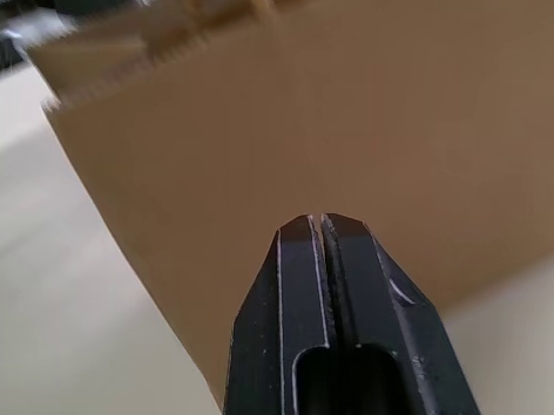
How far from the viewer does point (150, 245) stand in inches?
5.08

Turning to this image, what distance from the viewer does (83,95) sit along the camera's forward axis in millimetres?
109

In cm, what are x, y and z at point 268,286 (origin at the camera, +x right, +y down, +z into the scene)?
(-0.1, 1.2, 7.4)

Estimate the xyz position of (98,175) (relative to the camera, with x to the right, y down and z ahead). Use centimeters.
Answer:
(-4.7, -0.9, 12.2)

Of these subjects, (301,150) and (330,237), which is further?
(301,150)

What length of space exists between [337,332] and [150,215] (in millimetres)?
77

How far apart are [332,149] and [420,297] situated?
0.07 meters

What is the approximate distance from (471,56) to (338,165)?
0.05 metres

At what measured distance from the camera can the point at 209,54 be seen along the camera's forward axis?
11.1cm

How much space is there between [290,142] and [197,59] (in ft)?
0.12

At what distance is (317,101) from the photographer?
0.13 metres

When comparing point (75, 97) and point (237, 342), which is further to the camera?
point (75, 97)

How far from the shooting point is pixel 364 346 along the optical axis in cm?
6.2

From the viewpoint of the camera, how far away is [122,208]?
0.13m

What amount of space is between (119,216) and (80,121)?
0.096 ft

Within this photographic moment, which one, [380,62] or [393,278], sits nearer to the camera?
[393,278]

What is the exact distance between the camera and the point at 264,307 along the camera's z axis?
0.07 metres

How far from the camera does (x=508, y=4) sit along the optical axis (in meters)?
0.13

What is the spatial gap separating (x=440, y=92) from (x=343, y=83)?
33 millimetres

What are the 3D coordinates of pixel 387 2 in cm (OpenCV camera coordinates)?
(2.9, -5.3, 11.9)

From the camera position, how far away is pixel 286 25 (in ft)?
0.37
